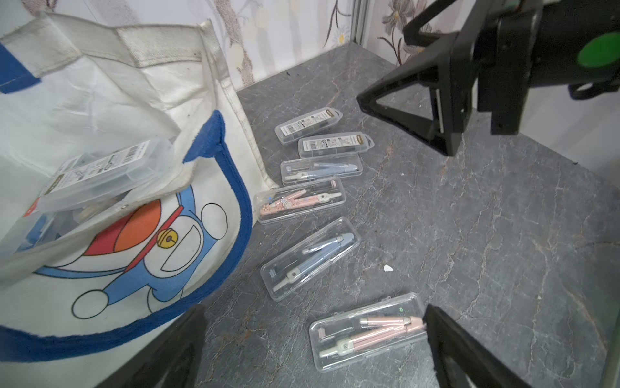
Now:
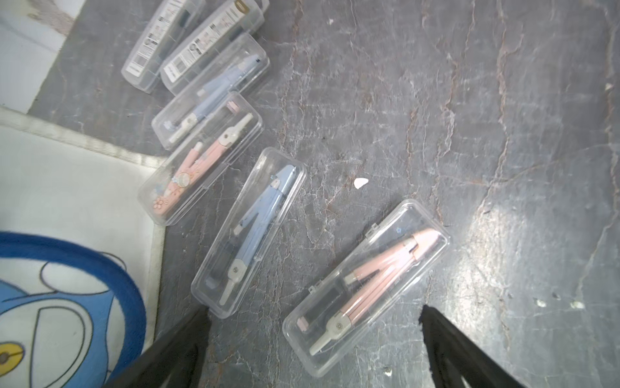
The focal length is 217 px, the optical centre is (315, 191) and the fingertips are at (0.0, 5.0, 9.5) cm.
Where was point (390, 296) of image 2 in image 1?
[383, 345]
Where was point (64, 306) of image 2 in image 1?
[200, 232]
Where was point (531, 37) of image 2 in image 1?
[505, 247]
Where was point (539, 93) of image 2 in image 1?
[502, 279]
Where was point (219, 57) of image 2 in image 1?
[335, 154]
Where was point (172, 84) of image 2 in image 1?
[303, 151]
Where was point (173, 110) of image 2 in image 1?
[295, 163]
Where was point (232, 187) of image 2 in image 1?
[309, 224]
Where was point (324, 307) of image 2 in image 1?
[339, 329]
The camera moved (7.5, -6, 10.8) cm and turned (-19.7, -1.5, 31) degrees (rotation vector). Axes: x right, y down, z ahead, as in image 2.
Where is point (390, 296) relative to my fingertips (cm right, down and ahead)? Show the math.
Same point in image 1: (383, 345)
Lens distortion: small
With the camera's turn undone = (383, 345) rotated by (19.7, 1.5, -31) degrees = (424, 207)
Parallax in y = 207 − 296 = -89 px
Pixels from centre = 207 − 191 = 16 px
Depth = (focal length × move down − pixels from centre × move ahead) / parallax = (217 × (-6) − 16 × 10.8) / (-89) = (-1302 − 172.8) / (-89) = -1474.8 / (-89) = 16.6 cm
Right of the camera ≈ 5.8 cm
Down from the camera ≈ 7.5 cm
Offset = (right, down, depth) − fingertips = (5.8, 7.5, 16.6) − (0.0, 5.0, 9.5) = (5.8, 2.5, 7.1) cm
Is that point where the fingertips would close? no
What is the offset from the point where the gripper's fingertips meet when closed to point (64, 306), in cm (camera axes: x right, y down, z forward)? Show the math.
Same point in image 1: (200, 232)
Lens distortion: small
With the camera's turn undone = (200, 232) rotated by (19.7, 1.5, -31) degrees = (228, 209)
Parallax in x = 228 − 64 = 164 px
Pixels from centre = 228 − 315 = -87 px
Depth = (focal length × move right − pixels from centre × move ahead) / parallax = (217 × 7.5 − (-87) × 10.8) / 164 = (1627.5 − (-939.6)) / 164 = 2567.1 / 164 = 15.7 cm
Right of the camera ≈ -18.2 cm
Down from the camera ≈ 7.8 cm
Offset = (right, down, depth) − fingertips = (-18.2, 7.8, 15.7) − (0.0, 5.0, 9.5) = (-18.2, 2.8, 6.2) cm
Is that point where the fingertips would close? no
